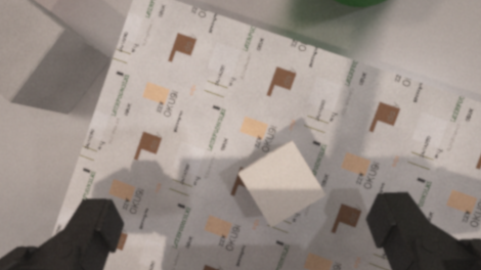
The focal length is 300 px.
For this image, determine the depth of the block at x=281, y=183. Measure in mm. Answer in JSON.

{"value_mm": 116}

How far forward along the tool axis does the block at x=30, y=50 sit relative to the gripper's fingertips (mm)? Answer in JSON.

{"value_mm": 49}

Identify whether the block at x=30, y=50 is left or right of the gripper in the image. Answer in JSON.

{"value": "left"}

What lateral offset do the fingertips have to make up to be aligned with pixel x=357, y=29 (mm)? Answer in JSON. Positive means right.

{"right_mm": 61}

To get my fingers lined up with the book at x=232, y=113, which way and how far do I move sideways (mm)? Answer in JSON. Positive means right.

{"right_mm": -4}

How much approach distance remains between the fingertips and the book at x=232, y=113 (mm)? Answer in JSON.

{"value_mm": 44}

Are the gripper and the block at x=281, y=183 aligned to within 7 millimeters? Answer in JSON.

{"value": false}

